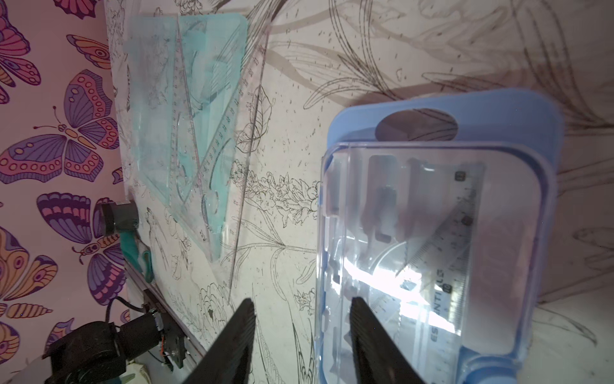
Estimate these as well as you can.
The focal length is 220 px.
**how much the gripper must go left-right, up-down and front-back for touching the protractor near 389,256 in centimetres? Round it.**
Right: 5 centimeters, up: 0 centimeters, forward: 3 centimeters

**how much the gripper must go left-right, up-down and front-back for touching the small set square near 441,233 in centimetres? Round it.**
Right: 7 centimeters, up: 2 centimeters, forward: 2 centimeters

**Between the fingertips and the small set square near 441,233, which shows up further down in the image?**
The fingertips

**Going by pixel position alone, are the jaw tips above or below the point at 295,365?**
Above

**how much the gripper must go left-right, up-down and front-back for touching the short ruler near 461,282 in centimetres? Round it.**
Right: 8 centimeters, up: 0 centimeters, forward: 1 centimeter

